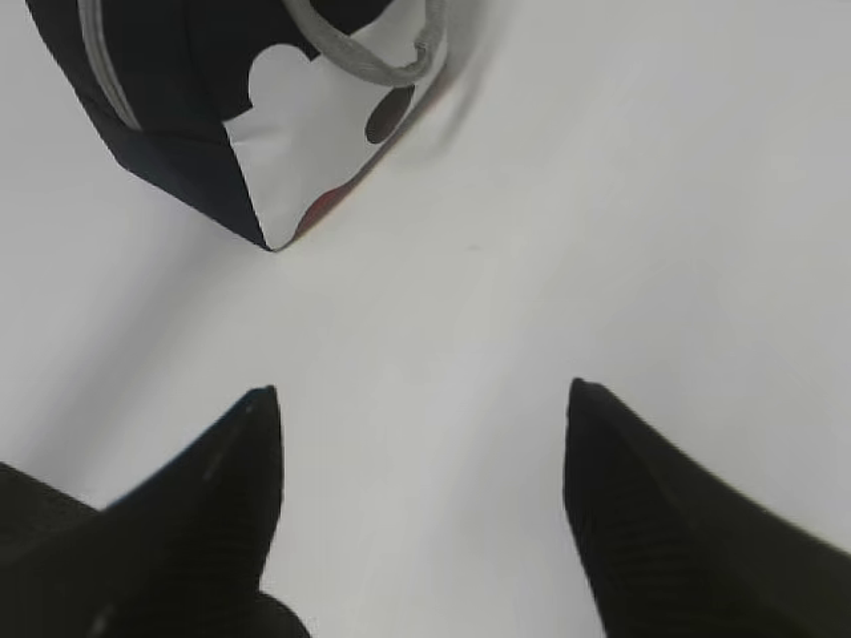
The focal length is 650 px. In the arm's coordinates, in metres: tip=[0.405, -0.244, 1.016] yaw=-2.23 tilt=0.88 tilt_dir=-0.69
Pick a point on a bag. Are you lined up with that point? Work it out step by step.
Bag: pixel (253, 106)
Going straight down, the gripper lands at: (397, 549)
Offset right in the image ≈ -0.079 m
Offset up in the image ≈ 0.213 m
Image right, in the arm's axes = (cos(yaw), sin(yaw)) = (cos(-2.23), sin(-2.23)) = (-0.612, -0.790)
Image up, in the arm's axes = (-sin(yaw), cos(yaw)) = (0.790, -0.612)
Move = offset right × image right + offset up × image up = -0.079 × (-0.612, -0.790) + 0.213 × (0.790, -0.612) = (0.217, -0.068) m
Goal = tip + move = (0.405, -0.244) + (0.217, -0.068) = (0.622, -0.312) m
Distance to move = √(0.217² + (-0.068)²) = 0.227 m
Lined up (within 0.02 m)? 0.227 ≥ 0.02, so no
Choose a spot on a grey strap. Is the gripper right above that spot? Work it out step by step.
Grey strap: pixel (335, 45)
Going straight down, the gripper lands at: (397, 549)
Offset right in the image ≈ -0.034 m
Offset up in the image ≈ 0.230 m
Image right, in the arm's axes = (cos(yaw), sin(yaw)) = (cos(-2.23), sin(-2.23)) = (-0.612, -0.790)
Image up, in the arm's axes = (-sin(yaw), cos(yaw)) = (0.790, -0.612)
Move = offset right × image right + offset up × image up = -0.034 × (-0.612, -0.790) + 0.230 × (0.790, -0.612) = (0.203, -0.114) m
Goal = tip + move = (0.405, -0.244) + (0.203, -0.114) = (0.608, -0.358) m
Distance to move = √(0.203² + (-0.114)²) = 0.233 m
Lined up (within 0.02 m)? 0.233 ≥ 0.02, so no
